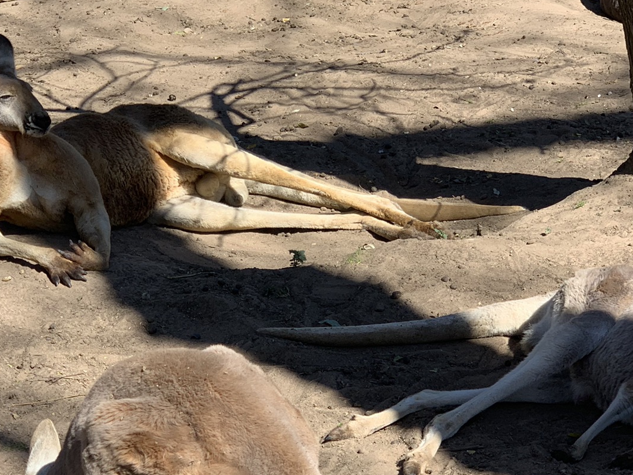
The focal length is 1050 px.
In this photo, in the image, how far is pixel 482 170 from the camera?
21.7ft

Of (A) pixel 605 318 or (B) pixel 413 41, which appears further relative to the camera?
(B) pixel 413 41

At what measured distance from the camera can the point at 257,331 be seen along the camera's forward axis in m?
4.68

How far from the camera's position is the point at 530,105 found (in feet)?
23.5

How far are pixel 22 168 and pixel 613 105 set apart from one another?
3.89 metres

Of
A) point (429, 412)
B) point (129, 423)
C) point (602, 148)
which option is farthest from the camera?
point (602, 148)

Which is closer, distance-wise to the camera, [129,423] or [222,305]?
[129,423]

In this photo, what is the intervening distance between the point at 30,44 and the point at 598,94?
14.0 feet

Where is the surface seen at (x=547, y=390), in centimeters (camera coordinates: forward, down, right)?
(429, 61, 93)

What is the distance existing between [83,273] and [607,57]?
435 cm

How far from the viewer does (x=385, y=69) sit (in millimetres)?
7741

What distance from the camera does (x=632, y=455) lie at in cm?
376

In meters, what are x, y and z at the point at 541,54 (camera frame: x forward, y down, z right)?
(7.86, -1.34, 1.64)

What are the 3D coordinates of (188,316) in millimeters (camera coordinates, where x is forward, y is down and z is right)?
(4829, 368, -594)

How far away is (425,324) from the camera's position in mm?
4597

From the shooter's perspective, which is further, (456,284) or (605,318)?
(456,284)

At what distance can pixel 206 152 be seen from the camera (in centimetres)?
618

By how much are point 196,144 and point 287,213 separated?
678 millimetres

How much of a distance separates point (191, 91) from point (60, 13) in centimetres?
199

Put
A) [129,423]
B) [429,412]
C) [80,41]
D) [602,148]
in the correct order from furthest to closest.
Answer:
[80,41] > [602,148] > [429,412] > [129,423]

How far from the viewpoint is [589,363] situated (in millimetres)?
4261

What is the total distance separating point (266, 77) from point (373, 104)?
2.83 ft

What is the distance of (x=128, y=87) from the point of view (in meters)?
7.48
